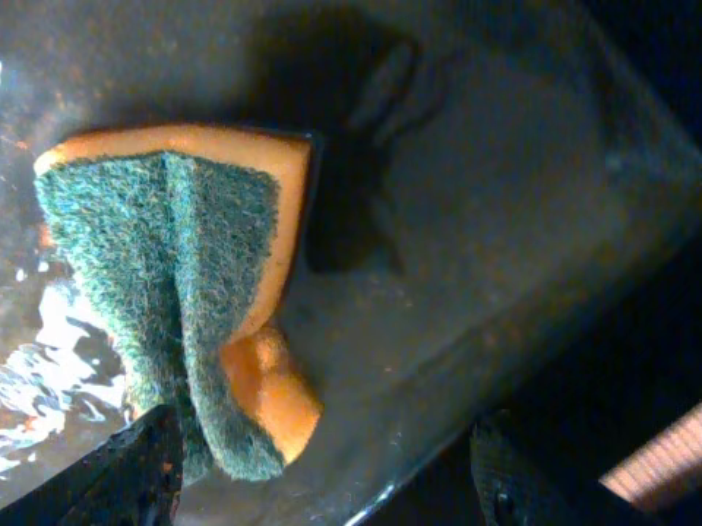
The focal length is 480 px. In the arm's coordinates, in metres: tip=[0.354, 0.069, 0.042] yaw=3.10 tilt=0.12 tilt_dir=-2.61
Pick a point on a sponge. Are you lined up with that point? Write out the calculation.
Sponge: at (170, 199)
Where the gripper would land: (308, 314)
Error right in the image ≈ -0.029 m
Error up in the image ≈ 0.044 m
Image right, in the arm's axes = (cos(yaw), sin(yaw)) = (cos(3.10), sin(3.10)) = (-0.999, 0.042)
Image up, in the arm's axes = (-sin(yaw), cos(yaw)) = (-0.042, -0.999)
Move = error right × image right + error up × image up = -0.029 × (-0.999, 0.042) + 0.044 × (-0.042, -0.999) = (0.027, -0.045) m
Goal = tip + move = (0.354, 0.069) + (0.027, -0.045) = (0.381, 0.024) m
Distance to move = √(0.027² + (-0.045)²) = 0.052 m
Lined up (within 0.02 m)? 0.052 ≥ 0.02, so no
